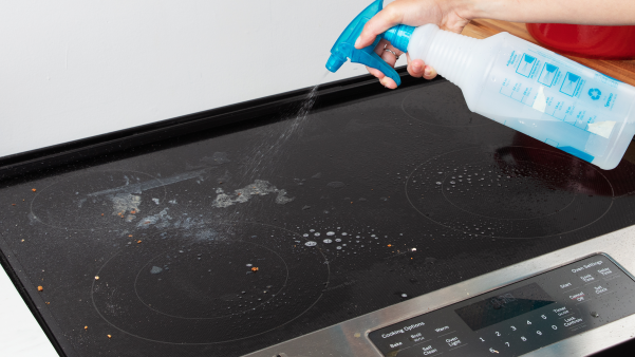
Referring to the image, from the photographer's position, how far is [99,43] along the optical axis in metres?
1.18

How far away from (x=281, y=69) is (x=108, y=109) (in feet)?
1.21

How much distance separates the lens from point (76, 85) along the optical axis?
1.19 m

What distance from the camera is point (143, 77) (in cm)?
126

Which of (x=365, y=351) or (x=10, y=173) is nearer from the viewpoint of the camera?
(x=365, y=351)

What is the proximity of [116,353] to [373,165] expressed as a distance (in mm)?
489

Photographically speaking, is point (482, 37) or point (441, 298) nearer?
point (441, 298)

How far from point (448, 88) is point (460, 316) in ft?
2.26

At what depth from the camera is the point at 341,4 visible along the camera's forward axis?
141cm

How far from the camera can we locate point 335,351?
24.4 inches

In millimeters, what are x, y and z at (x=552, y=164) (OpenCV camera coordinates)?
(355, -22, 1014)

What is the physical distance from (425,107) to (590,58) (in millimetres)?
316

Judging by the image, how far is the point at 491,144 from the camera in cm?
107

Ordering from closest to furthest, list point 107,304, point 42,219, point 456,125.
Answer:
point 107,304, point 42,219, point 456,125

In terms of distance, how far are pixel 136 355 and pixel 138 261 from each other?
0.56 ft

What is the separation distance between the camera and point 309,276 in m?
0.78

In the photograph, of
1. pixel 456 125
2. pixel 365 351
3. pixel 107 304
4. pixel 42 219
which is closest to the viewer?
pixel 365 351

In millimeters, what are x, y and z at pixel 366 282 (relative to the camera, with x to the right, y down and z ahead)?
(55, 118, 760)

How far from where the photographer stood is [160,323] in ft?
2.34

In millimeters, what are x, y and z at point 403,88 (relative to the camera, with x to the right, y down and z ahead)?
(162, -171, 1277)

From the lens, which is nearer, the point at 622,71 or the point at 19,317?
the point at 19,317

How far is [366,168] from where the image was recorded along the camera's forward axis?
101 centimetres

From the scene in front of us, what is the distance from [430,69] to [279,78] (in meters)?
0.55
